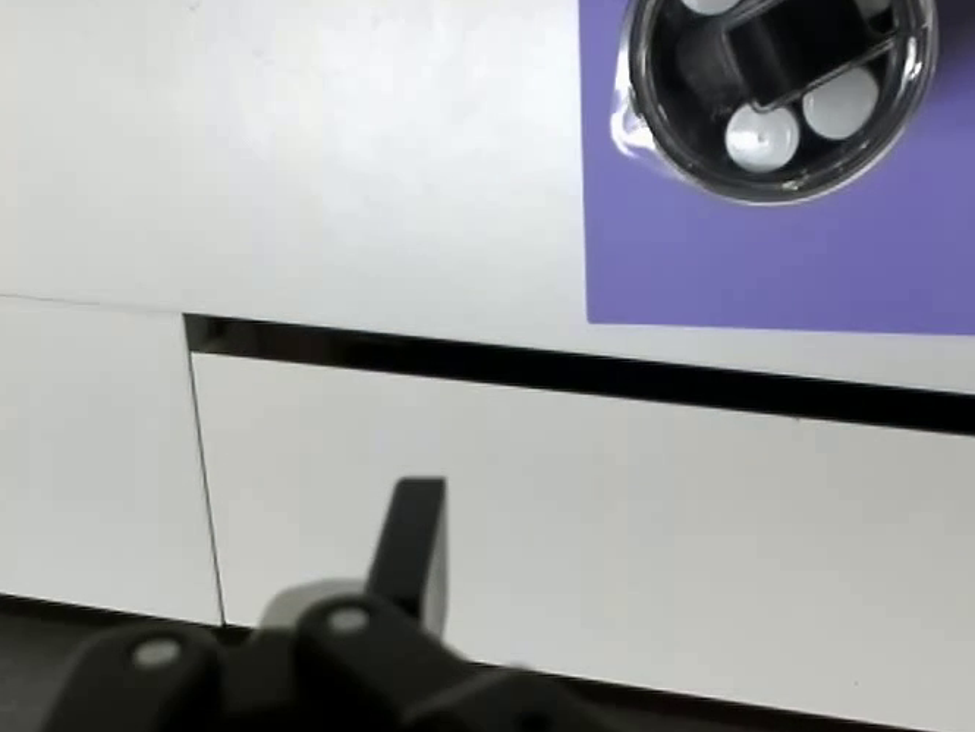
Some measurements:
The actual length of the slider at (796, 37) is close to 4 centimetres.
